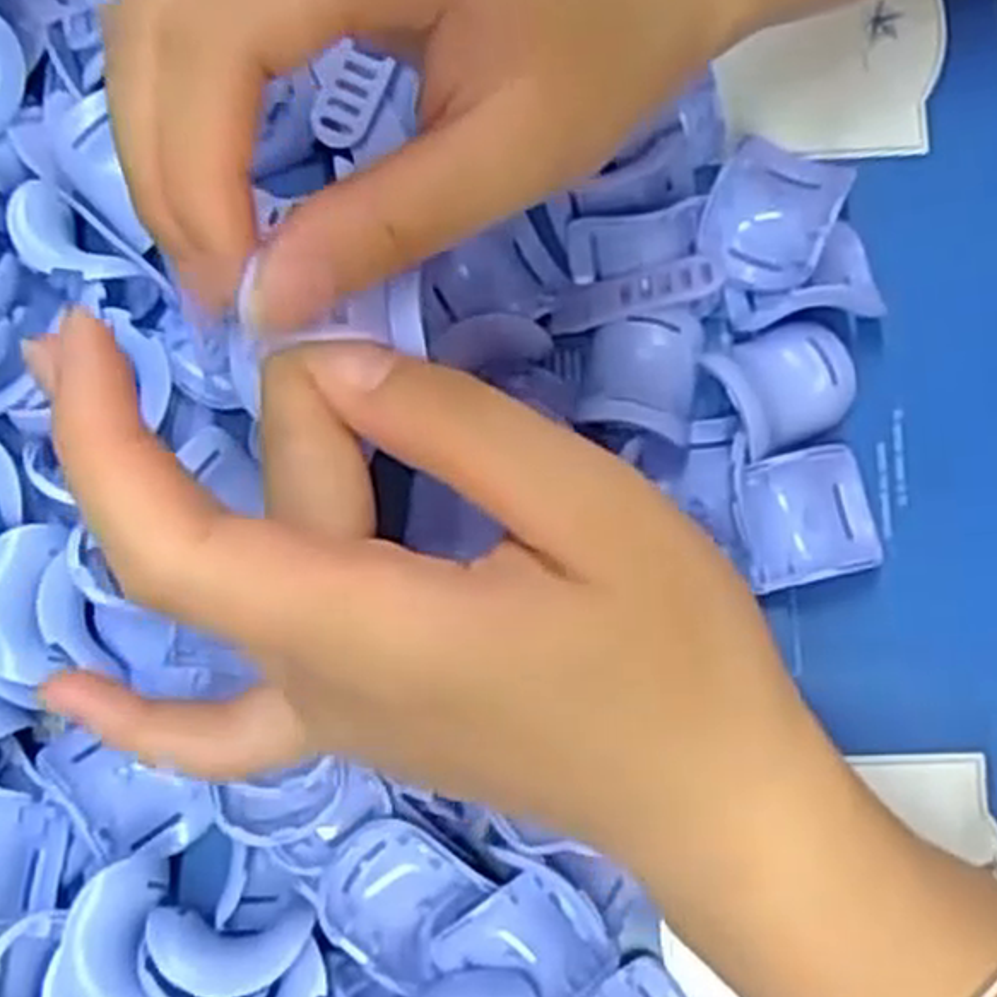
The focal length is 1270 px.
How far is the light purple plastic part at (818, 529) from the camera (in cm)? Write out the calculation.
Endpoints: (737, 534), (868, 502)
True span ≈ 3.3 cm
Apparent span = √((868 − 737)² + (534 − 502)²) = 135 px
Depth = focal length × true span ÷ apparent span = 1270 × 3.3 ÷ 135 = 31.0 cm
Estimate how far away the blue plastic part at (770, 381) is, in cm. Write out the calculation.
Endpoints: (730, 407), (853, 360)
True span ≈ 3.2 cm
Apparent span = √((853 − 730)² + (407 − 360)²) = 132 px
Depth = focal length × true span ÷ apparent span = 1270 × 3.2 ÷ 132 = 30.8 cm
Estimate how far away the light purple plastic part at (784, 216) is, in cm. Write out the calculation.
Endpoints: (790, 152), (744, 290)
True span ≈ 3.6 cm
Apparent span = √((790 − 744)² + (290 − 152)²) = 145 px
Depth = focal length × true span ÷ apparent span = 1270 × 3.6 ÷ 145 = 31.5 cm
